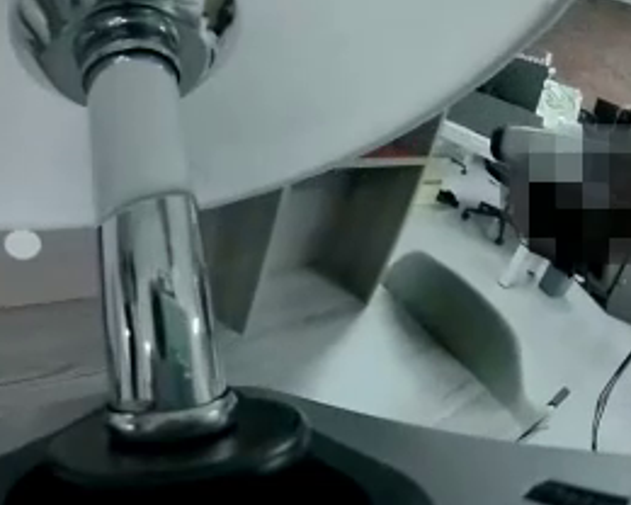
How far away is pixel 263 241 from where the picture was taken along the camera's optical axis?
1.636 feet

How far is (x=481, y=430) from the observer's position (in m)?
0.601

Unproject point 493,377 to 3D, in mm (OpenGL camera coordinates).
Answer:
(340, -229, -706)

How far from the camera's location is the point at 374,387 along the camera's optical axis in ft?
1.967

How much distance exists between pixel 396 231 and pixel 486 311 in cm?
25.4

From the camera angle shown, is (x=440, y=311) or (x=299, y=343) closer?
(x=299, y=343)

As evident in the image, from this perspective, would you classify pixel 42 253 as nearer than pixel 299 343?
Yes

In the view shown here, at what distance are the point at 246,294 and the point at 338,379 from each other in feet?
0.637

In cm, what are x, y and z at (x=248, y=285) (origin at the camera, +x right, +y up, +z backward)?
(-9.5, -4.9, -54.1)

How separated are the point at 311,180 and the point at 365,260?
0.641 ft

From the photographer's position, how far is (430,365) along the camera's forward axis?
692 mm

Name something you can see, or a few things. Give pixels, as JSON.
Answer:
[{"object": "white shade", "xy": [112, 156]}]

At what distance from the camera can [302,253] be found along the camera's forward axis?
2.444 feet

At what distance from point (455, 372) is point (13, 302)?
766 mm

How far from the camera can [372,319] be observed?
0.732m

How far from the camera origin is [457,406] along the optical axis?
632 millimetres

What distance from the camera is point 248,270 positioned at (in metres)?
0.536
